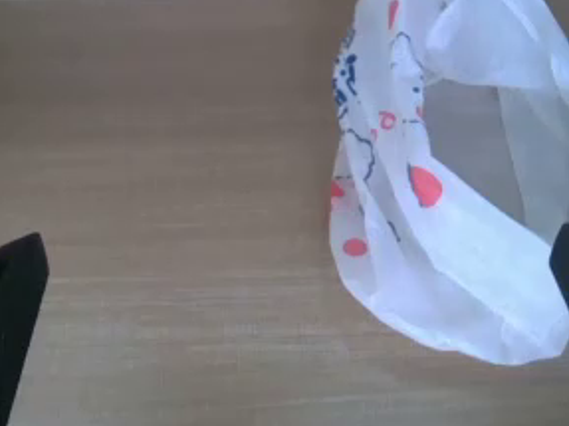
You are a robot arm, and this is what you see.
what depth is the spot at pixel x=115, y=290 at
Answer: About 0.444 meters from the camera.
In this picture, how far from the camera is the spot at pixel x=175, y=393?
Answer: It's 0.399 meters away.
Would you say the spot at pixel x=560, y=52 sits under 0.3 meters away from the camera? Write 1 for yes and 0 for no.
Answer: 0
